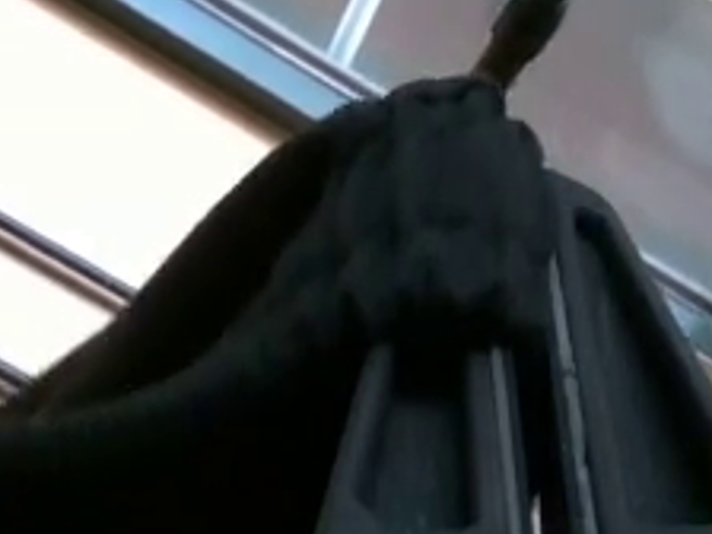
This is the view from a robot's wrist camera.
Operator: Is the surface at x=58, y=150 or the surface at x=704, y=7 the nearer one? Format: JSON
Robot: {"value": "surface at x=704, y=7"}
Operator: distance from the surface at x=373, y=20 to the surface at x=185, y=30 in cm? Format: JSON
Robot: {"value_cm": 27}
Operator: In this image, is the surface at x=335, y=61 over 78 cm away from the camera? Format: JSON
Robot: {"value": true}
Operator: Depth estimate for the surface at x=637, y=138, please. (in cm) Format: JSON
Robot: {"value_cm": 134}
Operator: What's the distance to the surface at x=373, y=20 from the camera position in cm? Format: JSON
Robot: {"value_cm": 141}
Operator: Can you measure the surface at x=637, y=138 to the surface at x=58, y=150 in cm? Format: JSON
Robot: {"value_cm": 77}
Operator: distance from the surface at x=335, y=61 to the surface at x=189, y=11 in cm? Format: JSON
Robot: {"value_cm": 22}
Operator: If I'm looking through this camera, how far away is the surface at x=185, y=30 in cm? Format: JSON
Robot: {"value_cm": 147}
